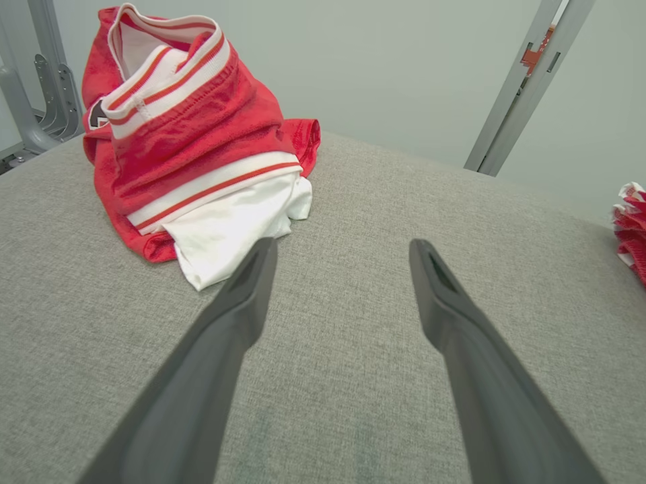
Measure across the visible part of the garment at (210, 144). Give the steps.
Real size ≈ 19.3 cm
Edge pixels: (85, 124), (314, 162)
Apparent size = √((314 - 85)² + (162 - 124)²) = 232 px
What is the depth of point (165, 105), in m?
0.19
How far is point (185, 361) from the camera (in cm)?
6.5
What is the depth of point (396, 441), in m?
0.16
